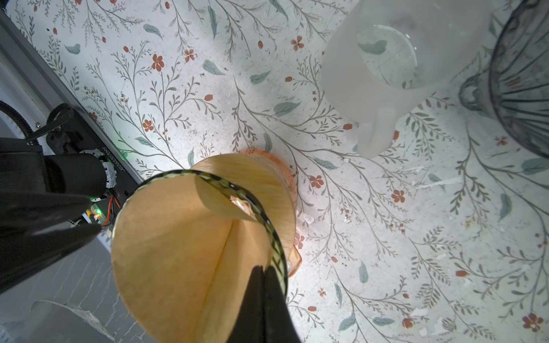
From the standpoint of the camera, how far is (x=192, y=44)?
0.24 m

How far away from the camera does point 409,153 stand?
204 millimetres

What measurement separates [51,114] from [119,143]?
11.1 cm

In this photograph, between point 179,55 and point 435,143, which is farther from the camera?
point 179,55

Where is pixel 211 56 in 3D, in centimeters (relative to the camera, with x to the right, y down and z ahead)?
(-6.5, -12.7, 23.4)

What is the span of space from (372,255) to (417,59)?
20.3 cm

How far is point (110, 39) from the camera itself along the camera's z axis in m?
0.26

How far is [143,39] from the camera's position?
249mm

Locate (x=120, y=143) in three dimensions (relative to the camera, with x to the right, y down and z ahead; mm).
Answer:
(-208, -33, 276)

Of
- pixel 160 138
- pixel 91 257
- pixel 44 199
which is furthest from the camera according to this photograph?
pixel 91 257

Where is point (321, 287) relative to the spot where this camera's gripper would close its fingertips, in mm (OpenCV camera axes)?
(72, 92, 148)

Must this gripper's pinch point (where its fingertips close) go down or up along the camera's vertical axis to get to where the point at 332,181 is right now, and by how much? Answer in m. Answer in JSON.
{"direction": "up", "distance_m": 0.035}

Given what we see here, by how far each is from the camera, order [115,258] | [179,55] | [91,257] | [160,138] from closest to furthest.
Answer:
[115,258] < [179,55] < [160,138] < [91,257]

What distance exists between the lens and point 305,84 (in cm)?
21.7

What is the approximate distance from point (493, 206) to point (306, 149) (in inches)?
7.68

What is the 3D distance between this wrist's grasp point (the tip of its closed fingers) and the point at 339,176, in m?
0.16

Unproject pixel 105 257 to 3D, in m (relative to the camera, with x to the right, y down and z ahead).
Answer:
(-0.257, 0.136, 0.308)

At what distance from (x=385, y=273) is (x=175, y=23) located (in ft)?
1.25

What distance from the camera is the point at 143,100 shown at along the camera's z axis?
0.855 feet

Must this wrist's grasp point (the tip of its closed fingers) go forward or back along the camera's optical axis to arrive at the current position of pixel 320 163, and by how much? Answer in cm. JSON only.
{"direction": "forward", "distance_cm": 13.0}

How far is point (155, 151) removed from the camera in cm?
26.7

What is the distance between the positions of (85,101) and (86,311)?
331 mm

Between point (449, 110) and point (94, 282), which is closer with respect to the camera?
point (449, 110)

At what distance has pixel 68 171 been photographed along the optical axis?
230 millimetres

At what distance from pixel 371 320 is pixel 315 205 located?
0.15 m

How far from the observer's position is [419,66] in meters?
0.19

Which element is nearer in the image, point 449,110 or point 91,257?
point 449,110
